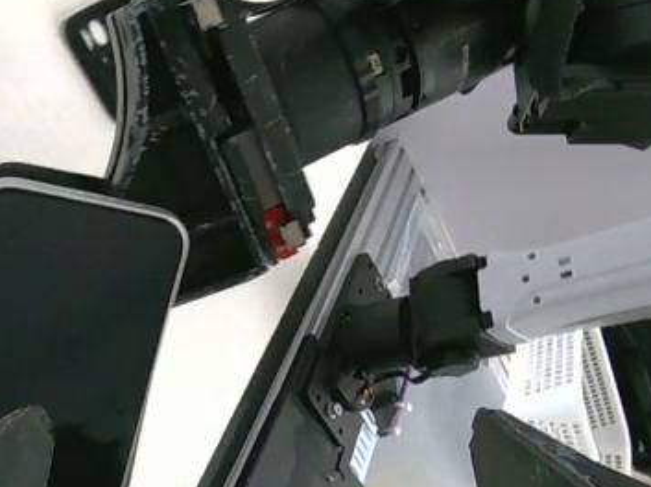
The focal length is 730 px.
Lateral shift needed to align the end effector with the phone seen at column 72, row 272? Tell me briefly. Something like 6.5 cm to the left.
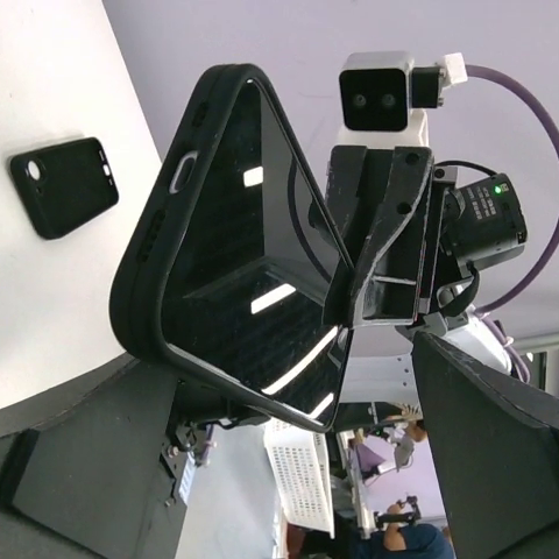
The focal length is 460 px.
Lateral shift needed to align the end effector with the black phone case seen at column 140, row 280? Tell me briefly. Something like 2.8 cm to the left.
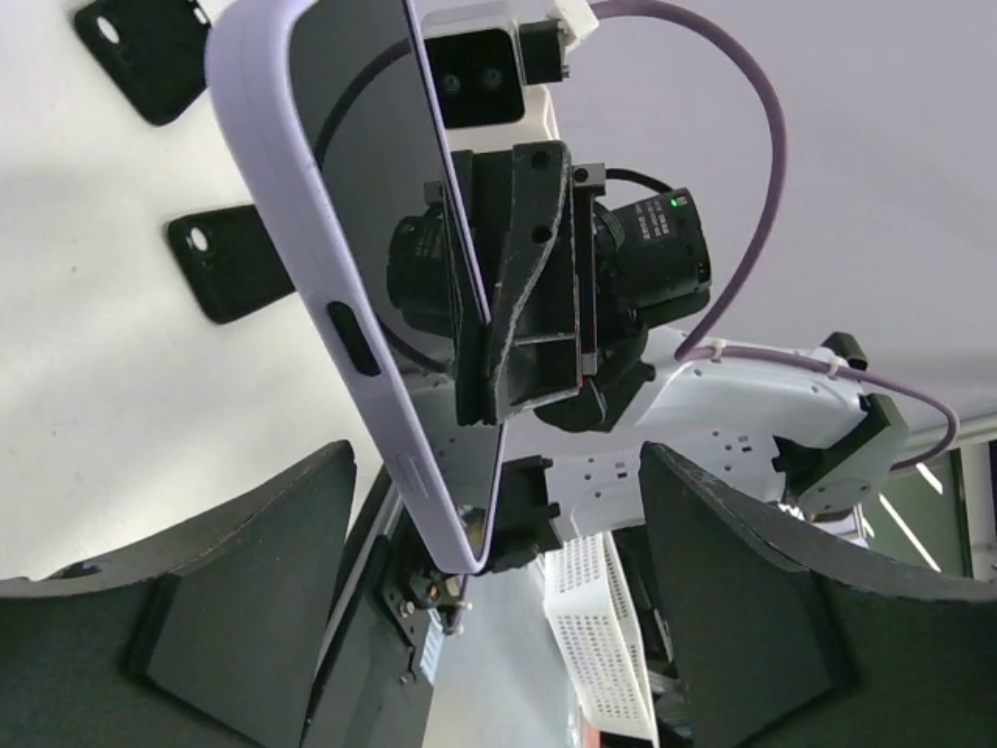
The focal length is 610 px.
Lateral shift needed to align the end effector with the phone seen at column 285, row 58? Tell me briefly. Something like 2.7 cm to the left.
